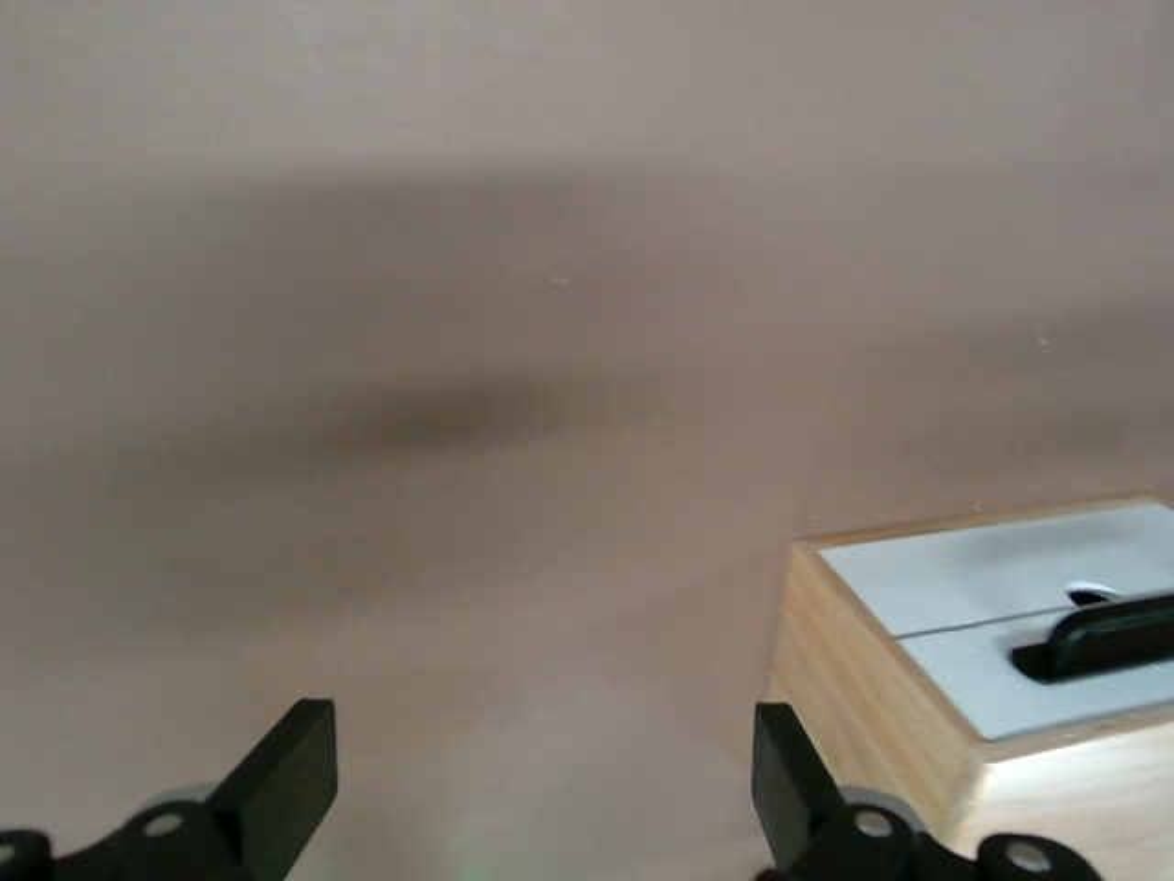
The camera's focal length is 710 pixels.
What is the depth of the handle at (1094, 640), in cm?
41.0
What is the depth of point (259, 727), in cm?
48.9
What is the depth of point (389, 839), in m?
0.574
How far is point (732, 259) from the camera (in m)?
0.425
